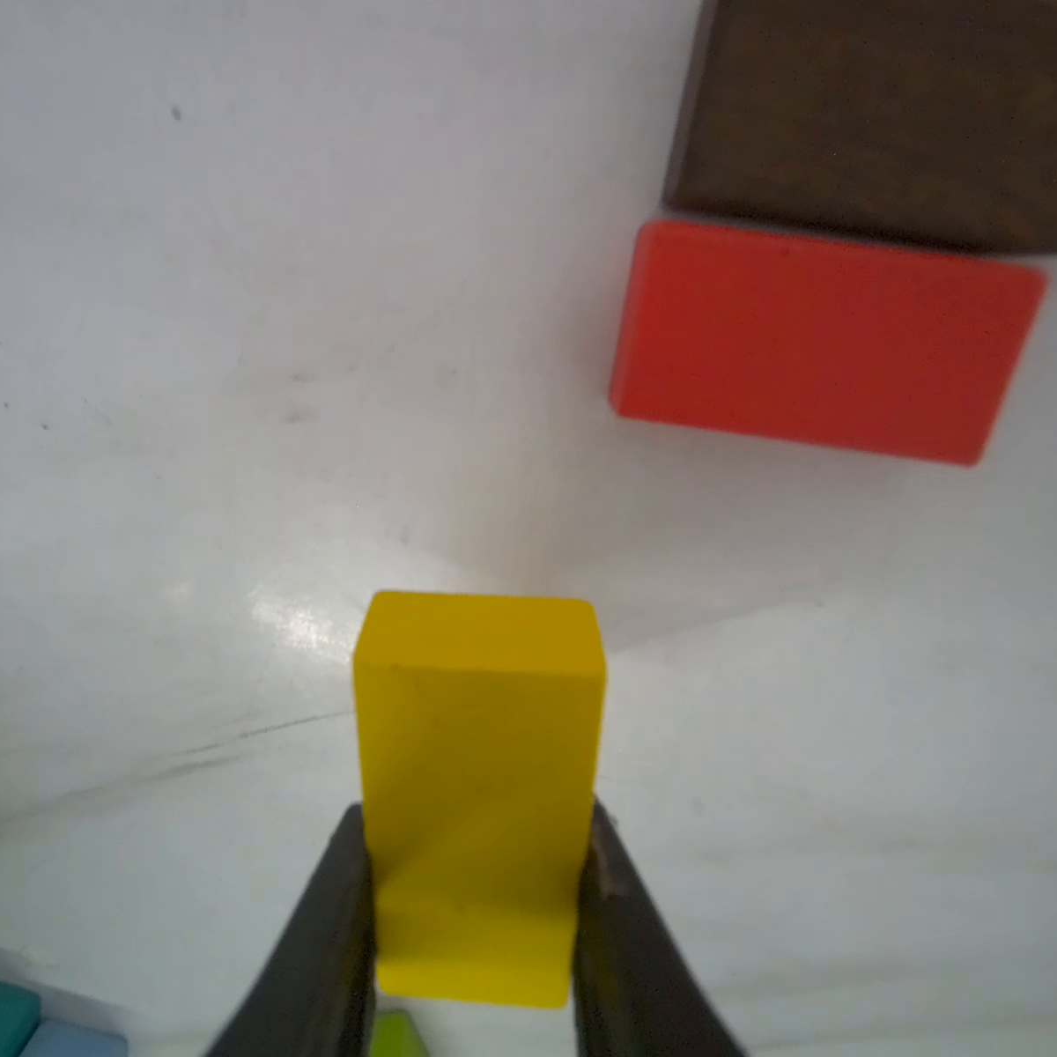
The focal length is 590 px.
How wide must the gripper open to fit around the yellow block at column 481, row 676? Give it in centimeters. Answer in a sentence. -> The real-world width of the yellow block at column 481, row 676 is close to 2.9 centimeters.
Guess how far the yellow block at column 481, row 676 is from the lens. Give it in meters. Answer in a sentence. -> Measured from the camera, the yellow block at column 481, row 676 is 0.069 meters away.
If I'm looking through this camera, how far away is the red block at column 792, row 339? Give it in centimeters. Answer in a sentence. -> Measured from the camera, the red block at column 792, row 339 is 9.4 centimeters away.
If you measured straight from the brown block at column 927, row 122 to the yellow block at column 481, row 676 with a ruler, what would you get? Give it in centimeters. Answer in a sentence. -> The estimated distance from the yellow block at column 481, row 676 to the brown block at column 927, row 122 is 9.6 centimeters.
